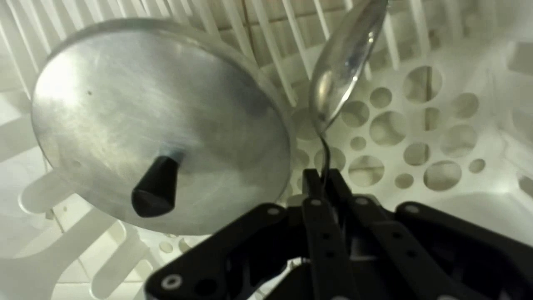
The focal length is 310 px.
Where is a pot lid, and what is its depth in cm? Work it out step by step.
Position in the image: (160, 123)
Edge pixels: (44, 67), (284, 187)
Size in the image = √((284 − 44)² + (187 − 67)²) = 268 px
Real size ≈ 14.7 cm
Distance from the camera = focal length × real size ÷ size in the image = 310 × 14.7 ÷ 268 = 17.0 cm
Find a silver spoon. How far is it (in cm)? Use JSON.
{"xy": [343, 62], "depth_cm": 14.0}
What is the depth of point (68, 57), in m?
0.152
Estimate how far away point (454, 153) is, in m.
0.210
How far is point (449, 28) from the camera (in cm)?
17.6
